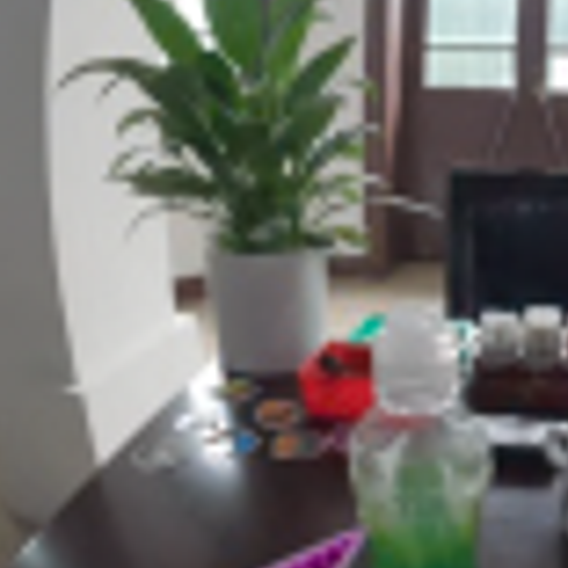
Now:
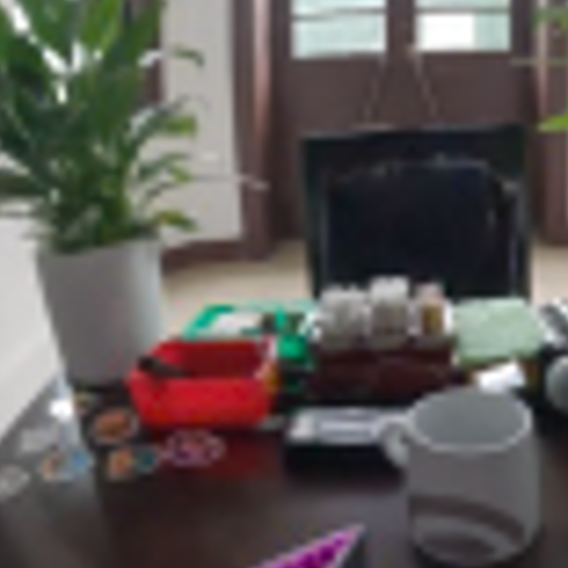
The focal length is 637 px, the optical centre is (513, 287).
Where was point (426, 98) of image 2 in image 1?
[552, 137]
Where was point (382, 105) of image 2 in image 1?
[508, 141]
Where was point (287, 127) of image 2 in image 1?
[416, 154]
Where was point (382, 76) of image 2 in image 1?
[511, 112]
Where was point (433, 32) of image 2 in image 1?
[562, 74]
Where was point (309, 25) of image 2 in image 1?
[440, 55]
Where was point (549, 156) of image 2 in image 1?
out of view
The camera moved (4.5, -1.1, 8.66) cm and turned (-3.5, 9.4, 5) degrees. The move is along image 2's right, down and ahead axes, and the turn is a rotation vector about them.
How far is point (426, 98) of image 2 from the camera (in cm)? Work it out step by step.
Match in image 1: (552, 137)
Lens distortion: too large to triangulate
Depth: about 364.8 cm
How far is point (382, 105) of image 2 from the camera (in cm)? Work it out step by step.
Match in image 1: (508, 141)
Lens distortion: too large to triangulate
Depth: about 363.5 cm
